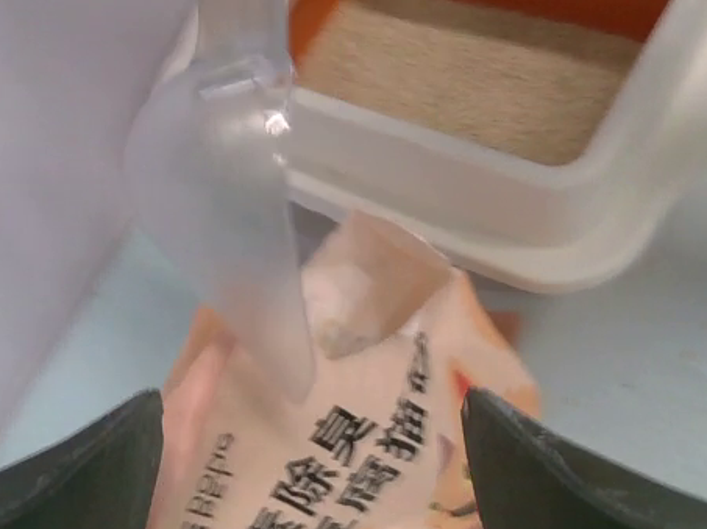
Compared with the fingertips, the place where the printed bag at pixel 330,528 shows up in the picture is lower.
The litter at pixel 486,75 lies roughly 436 millimetres from the fingertips.
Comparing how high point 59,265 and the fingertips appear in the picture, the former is higher.
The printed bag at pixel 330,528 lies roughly 140 millimetres from the fingertips.
